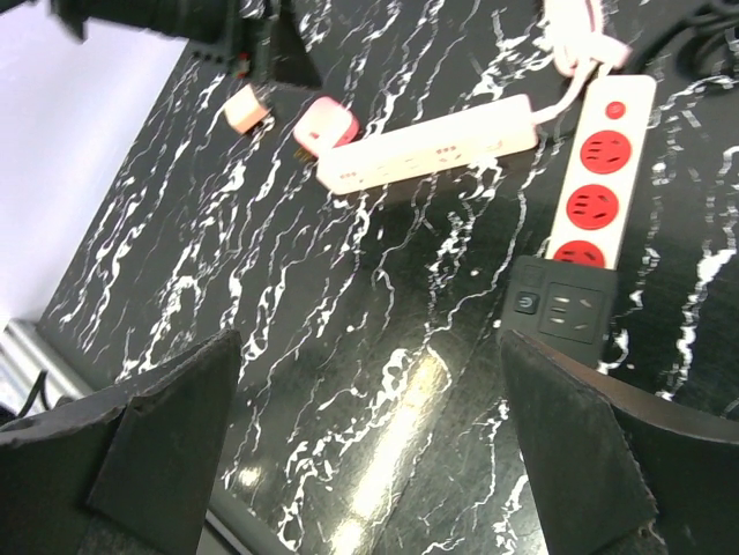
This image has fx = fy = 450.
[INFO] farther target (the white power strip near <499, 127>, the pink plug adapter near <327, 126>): the pink plug adapter
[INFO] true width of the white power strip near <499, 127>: 0.049 metres
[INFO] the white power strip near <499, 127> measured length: 0.200 metres
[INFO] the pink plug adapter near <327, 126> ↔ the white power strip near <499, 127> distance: 0.195 metres
